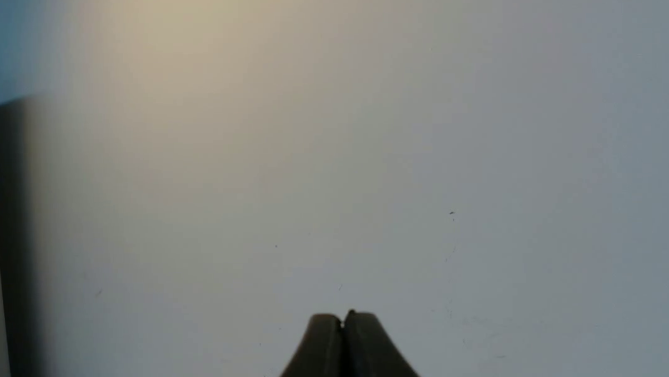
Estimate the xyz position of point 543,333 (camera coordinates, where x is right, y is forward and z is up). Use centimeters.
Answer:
(22.1, 60.0, -15.3)

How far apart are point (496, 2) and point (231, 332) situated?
57.0 centimetres

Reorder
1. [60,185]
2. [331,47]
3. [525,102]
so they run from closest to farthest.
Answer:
[525,102] < [331,47] < [60,185]

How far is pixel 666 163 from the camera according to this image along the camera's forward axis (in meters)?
0.526

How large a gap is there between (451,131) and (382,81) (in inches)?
4.03

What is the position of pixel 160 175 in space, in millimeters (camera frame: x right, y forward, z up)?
(-273, 884, 20)

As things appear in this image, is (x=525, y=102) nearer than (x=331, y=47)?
Yes

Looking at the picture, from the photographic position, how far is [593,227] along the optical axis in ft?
1.849

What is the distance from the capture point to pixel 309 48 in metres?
0.716

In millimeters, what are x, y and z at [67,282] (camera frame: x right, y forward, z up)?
(-499, 1047, -175)

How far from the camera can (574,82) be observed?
55.8 centimetres

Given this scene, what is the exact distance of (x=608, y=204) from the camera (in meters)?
0.554

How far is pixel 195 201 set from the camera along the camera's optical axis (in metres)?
0.848

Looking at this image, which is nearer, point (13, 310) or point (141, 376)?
point (141, 376)

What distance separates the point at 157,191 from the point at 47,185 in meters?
0.303

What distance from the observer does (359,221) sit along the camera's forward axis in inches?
27.60

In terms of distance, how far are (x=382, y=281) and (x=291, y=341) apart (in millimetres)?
175

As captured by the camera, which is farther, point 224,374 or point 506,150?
point 224,374

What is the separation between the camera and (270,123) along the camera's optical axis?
0.758 m

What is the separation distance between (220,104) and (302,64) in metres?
0.150

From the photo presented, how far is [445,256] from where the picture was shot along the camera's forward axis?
0.647m

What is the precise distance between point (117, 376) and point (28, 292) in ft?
0.956

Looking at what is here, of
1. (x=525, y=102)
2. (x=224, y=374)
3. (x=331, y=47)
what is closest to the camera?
(x=525, y=102)
